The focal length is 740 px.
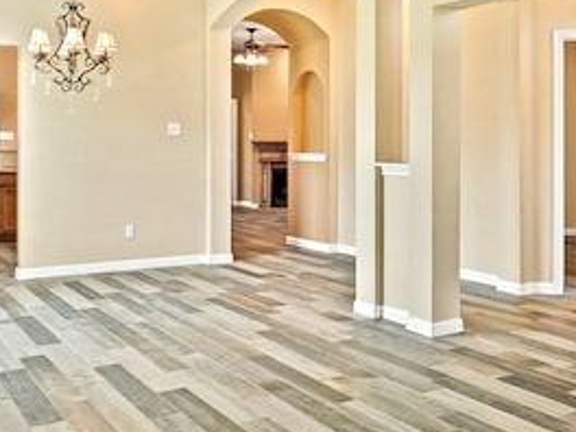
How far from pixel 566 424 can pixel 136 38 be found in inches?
223

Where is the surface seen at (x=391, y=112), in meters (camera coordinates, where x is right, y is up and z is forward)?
(0.82, 0.82, 5.74)

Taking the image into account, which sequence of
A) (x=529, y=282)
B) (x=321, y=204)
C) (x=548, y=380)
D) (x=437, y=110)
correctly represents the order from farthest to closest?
1. (x=321, y=204)
2. (x=529, y=282)
3. (x=437, y=110)
4. (x=548, y=380)

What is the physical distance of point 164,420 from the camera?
371 cm

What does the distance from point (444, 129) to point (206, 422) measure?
2.54 meters

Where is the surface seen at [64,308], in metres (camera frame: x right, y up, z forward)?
(-1.71, -0.69, 6.08)

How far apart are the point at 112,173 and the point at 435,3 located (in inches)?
158

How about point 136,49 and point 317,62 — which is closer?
point 136,49

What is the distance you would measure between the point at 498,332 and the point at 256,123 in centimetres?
1082

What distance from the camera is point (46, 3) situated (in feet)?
23.5

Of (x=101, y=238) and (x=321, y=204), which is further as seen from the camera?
(x=321, y=204)

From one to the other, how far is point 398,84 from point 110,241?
3479 millimetres

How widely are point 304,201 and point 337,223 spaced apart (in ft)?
2.53

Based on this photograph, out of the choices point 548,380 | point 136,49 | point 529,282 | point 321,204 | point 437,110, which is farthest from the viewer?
point 321,204

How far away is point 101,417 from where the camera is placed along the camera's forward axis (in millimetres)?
3757

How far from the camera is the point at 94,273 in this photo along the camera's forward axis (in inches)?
296

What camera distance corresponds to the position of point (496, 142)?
6.55m

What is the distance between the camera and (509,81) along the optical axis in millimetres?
6350

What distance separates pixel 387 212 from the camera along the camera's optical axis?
5554mm

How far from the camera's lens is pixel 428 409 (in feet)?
12.3

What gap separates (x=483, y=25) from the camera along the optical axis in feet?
21.2

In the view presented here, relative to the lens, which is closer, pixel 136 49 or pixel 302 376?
pixel 302 376

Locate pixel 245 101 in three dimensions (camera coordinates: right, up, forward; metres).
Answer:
(-0.88, 2.45, 15.72)
